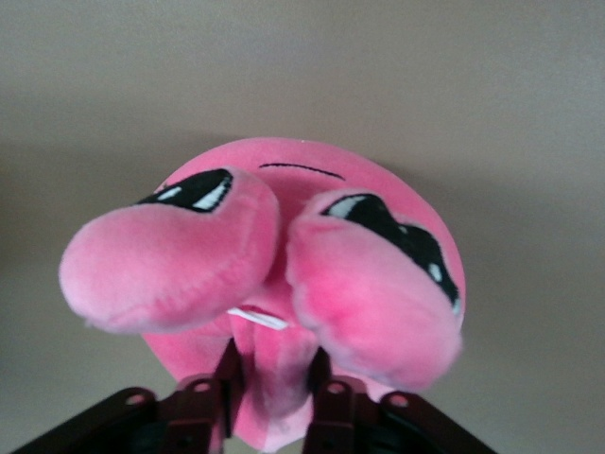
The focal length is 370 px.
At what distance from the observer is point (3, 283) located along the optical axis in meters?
0.291

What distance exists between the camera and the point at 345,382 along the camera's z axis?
120 millimetres

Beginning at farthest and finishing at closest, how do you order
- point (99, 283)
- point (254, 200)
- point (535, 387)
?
point (535, 387)
point (254, 200)
point (99, 283)

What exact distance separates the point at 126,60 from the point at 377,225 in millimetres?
203

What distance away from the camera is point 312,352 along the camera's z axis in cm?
13.6

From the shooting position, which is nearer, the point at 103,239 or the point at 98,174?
the point at 103,239

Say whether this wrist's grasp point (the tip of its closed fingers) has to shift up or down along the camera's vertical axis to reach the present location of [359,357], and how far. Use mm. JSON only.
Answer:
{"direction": "up", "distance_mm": 21}

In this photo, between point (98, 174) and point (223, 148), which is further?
point (98, 174)

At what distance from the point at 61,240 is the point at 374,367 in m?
0.266

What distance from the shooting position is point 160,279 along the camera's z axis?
9.7 centimetres

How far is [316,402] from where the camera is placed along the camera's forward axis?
0.365 ft

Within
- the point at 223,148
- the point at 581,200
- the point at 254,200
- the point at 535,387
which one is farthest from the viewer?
the point at 535,387

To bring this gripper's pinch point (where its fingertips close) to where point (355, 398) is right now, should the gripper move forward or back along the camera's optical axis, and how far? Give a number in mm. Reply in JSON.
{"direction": "back", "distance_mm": 46}

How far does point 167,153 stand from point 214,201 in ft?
0.502

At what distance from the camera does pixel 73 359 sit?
315 mm

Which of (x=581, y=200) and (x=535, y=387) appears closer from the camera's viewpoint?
(x=581, y=200)

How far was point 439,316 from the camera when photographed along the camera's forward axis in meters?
0.111

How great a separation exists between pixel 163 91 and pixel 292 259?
6.86 inches

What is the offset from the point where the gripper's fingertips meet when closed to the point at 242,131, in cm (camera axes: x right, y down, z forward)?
(-3.0, -12.3, 7.7)

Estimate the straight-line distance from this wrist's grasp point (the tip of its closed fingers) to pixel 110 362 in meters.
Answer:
0.226

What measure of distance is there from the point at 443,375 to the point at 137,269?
0.926 ft

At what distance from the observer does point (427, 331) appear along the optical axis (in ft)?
0.356

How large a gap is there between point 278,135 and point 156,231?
153mm

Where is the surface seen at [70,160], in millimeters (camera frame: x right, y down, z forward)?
(-163, -48, 253)

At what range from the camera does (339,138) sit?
9.44 inches

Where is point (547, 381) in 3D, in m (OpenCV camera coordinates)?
(0.201, 0.127, 0.300)

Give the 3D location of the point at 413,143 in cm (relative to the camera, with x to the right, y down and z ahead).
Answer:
(7.1, -5.6, 23.8)
